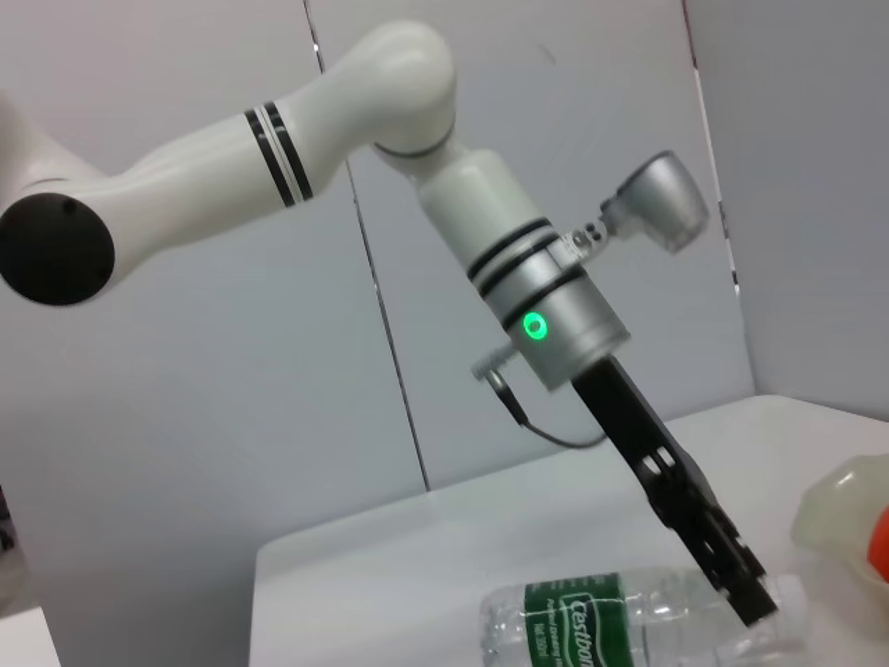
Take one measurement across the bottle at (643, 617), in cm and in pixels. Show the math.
True size ≈ 17.7 cm
Endpoints: (481, 617), (806, 617)
Size in pixels = 806 - 481 = 325 px
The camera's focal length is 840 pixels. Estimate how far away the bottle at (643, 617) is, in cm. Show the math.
Distance = focal length * true size / size in pixels = 840 * 17.7 / 325 = 45.7 cm
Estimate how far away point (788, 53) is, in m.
0.795
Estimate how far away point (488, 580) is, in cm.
65.5
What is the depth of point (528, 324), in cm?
45.2
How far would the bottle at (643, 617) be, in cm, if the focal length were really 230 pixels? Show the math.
Distance = focal length * true size / size in pixels = 230 * 17.7 / 325 = 12.5 cm
